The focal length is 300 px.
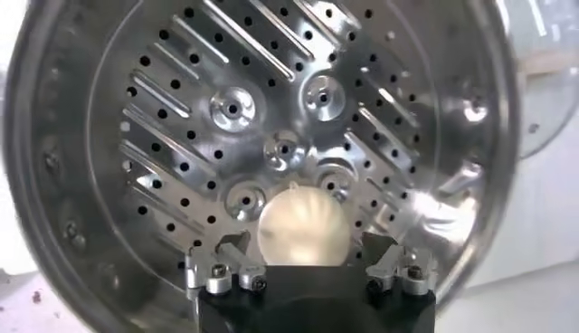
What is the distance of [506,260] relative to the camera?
1.758 feet

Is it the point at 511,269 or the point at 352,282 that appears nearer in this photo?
the point at 352,282

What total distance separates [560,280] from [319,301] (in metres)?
0.545

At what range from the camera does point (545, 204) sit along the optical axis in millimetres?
541

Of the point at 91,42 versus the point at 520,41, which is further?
the point at 520,41

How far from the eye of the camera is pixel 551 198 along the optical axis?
54.1cm

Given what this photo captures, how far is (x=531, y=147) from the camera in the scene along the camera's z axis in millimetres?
506

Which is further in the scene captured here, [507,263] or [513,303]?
[507,263]

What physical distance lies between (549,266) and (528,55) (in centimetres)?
35.8

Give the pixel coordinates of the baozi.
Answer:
(301, 226)

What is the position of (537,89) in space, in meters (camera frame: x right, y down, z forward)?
(0.401, -0.129, 0.481)

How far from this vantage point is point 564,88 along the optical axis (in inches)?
19.48

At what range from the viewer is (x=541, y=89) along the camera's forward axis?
483 mm

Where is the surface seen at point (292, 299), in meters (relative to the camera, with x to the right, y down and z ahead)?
(0.000, 0.063, 0.141)

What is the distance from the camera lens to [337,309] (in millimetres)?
132

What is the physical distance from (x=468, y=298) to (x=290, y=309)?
456 mm

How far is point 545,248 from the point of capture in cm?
55.2

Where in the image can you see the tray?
(181,136)

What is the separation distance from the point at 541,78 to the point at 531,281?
1.088 ft
